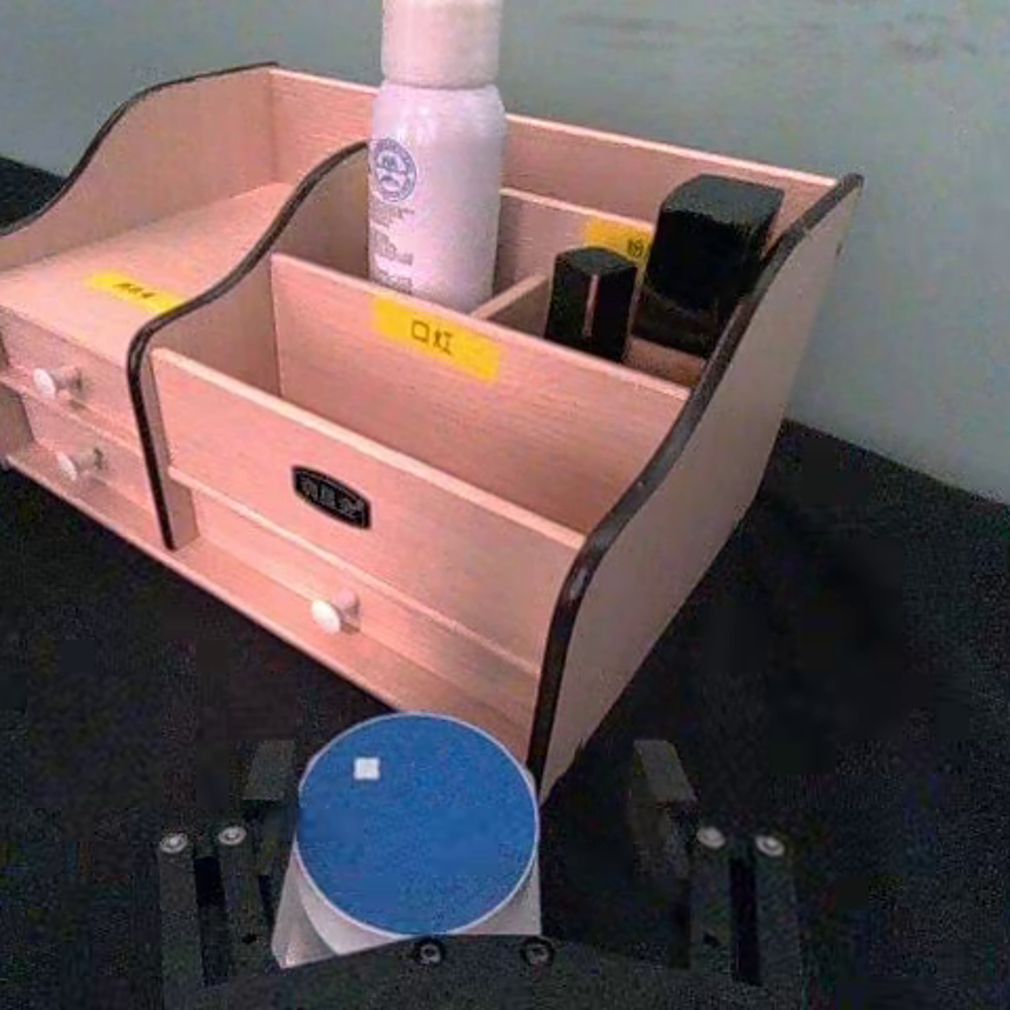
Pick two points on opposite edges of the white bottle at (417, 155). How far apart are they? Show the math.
Actual size ≈ 4.3 cm
Edges: (369, 155), (503, 155)
Apparent size = 503 - 369 = 134 px
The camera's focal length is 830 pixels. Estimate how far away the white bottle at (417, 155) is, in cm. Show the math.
Depth = focal length × actual size / apparent size = 830 × 4.3 / 134 = 26.6 cm
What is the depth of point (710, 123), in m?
0.374
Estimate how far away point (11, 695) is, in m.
0.270
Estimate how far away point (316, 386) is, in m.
0.315
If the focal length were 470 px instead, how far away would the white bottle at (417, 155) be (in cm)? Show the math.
Depth = focal length × actual size / apparent size = 470 × 4.3 / 134 = 15.1 cm
